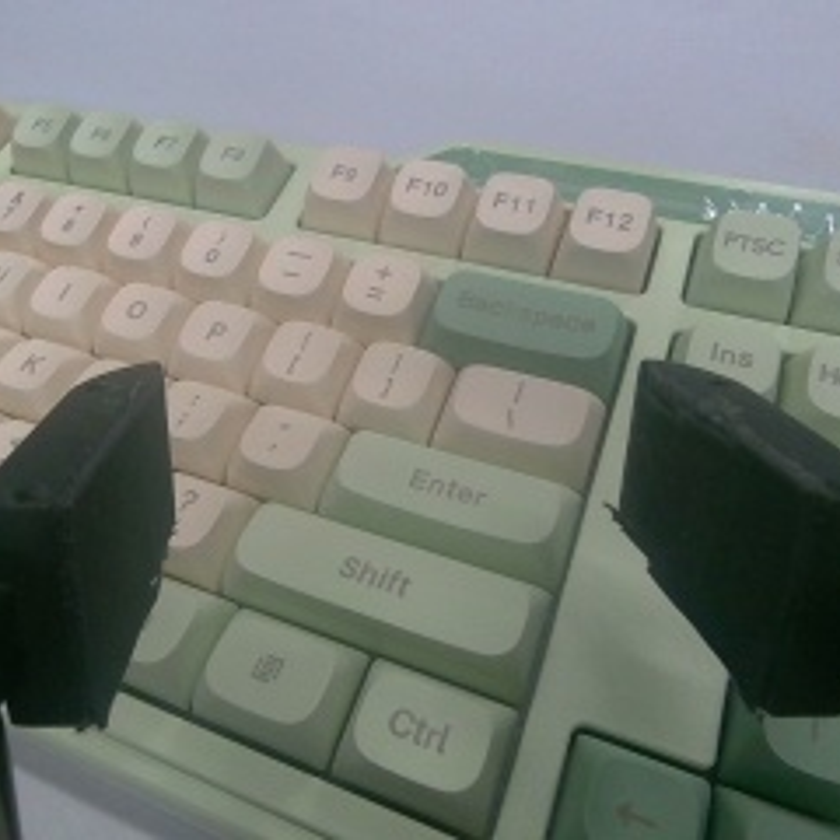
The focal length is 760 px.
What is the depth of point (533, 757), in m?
0.107
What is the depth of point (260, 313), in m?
0.155
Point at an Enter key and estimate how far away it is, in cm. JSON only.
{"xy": [453, 502], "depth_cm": 12.4}
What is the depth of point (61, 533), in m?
0.068
